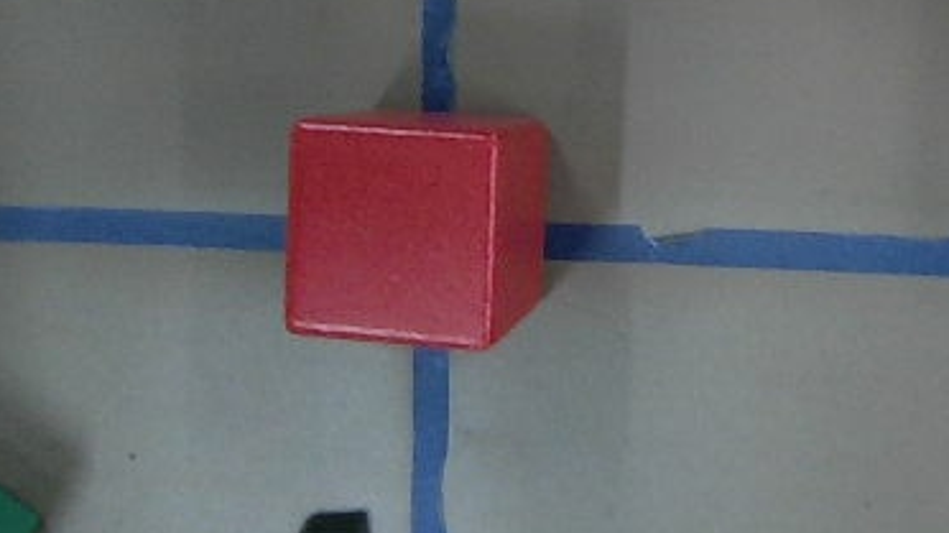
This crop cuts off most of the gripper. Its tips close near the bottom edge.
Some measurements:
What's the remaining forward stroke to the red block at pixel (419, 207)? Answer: 11 cm
